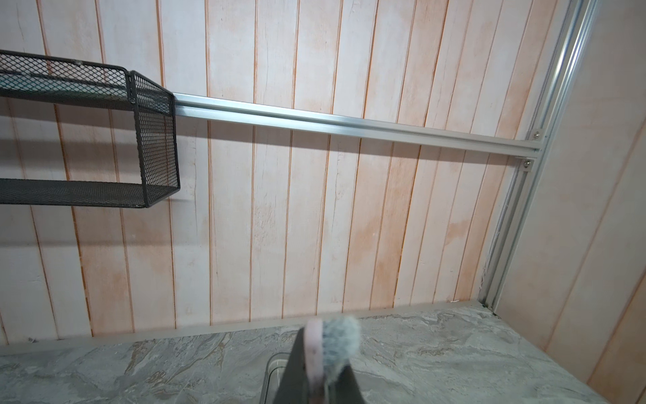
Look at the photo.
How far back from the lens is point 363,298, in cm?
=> 52.3 centimeters.
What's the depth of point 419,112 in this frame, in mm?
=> 451 millimeters.
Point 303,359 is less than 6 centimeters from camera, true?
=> No.
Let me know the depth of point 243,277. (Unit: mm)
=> 451 millimeters.
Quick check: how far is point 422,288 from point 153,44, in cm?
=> 68.9 centimeters.
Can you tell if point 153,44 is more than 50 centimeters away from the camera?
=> No.
